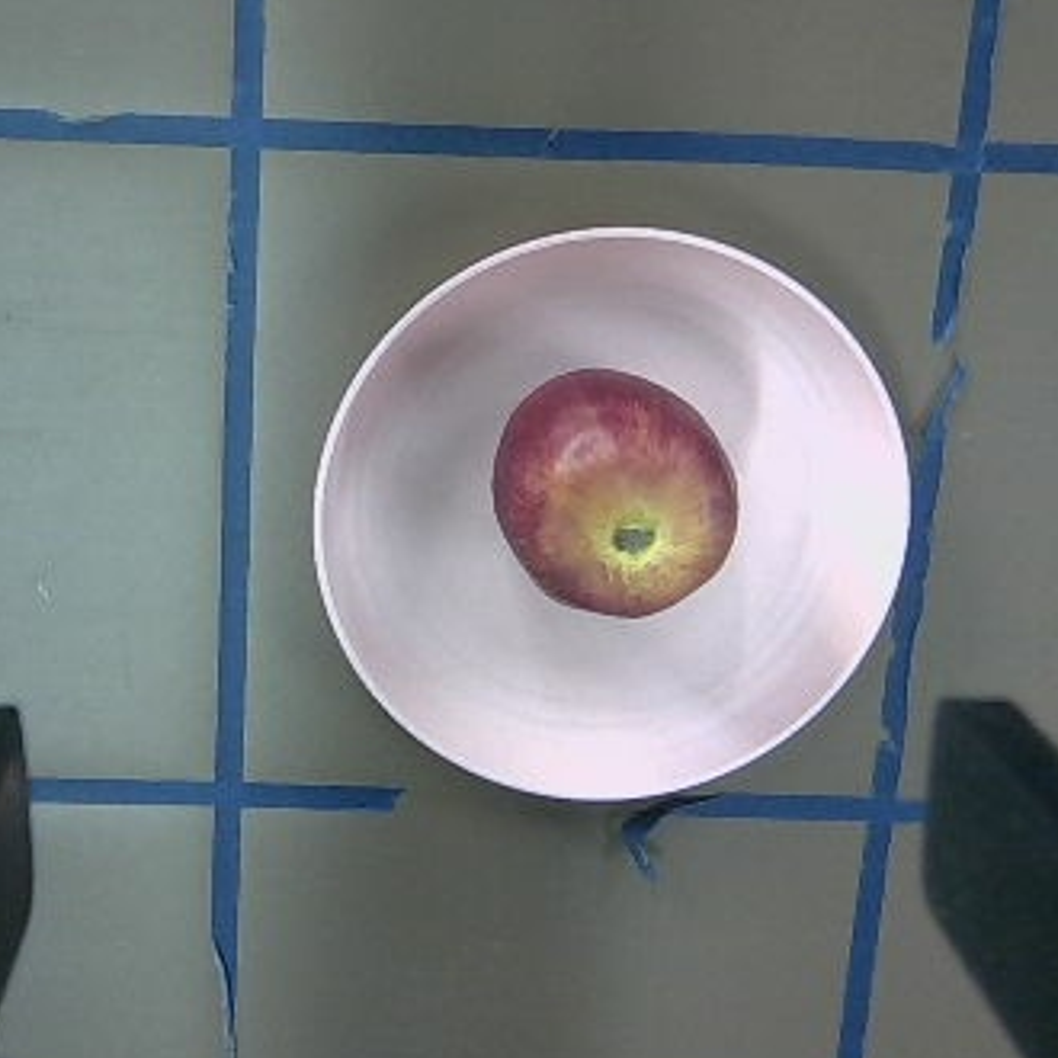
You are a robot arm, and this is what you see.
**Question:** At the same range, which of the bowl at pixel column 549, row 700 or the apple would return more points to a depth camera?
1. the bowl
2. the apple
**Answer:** 1. the bowl

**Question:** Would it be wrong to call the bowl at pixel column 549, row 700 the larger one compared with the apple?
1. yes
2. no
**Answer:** 2. no

